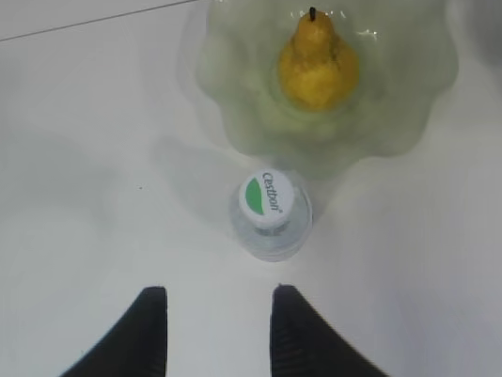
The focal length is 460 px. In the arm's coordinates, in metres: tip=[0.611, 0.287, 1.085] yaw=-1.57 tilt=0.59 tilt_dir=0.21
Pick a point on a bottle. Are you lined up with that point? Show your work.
Bottle: pixel (270, 208)
Spot straight below the gripper: (259, 303)
Gap right in the picture ≈ 0.013 m
Gap up in the picture ≈ 0.054 m
Picture right, in the arm's axes = (cos(yaw), sin(yaw)) = (cos(-1.57), sin(-1.57)) = (0.001, -1.000)
Picture up, in the arm's axes = (-sin(yaw), cos(yaw)) = (1.000, 0.001)
Move = gap right · picture right + gap up · picture up = 0.013 · (0.001, -1.000) + 0.054 · (1.000, 0.001) = (0.054, -0.013) m
Goal = tip + move = (0.611, 0.287) + (0.054, -0.013) = (0.665, 0.274) m
Length of the move = √(0.054² + (-0.013)²) = 0.056 m
Lined up (within 0.02 m)? 0.056 ≥ 0.02, so no
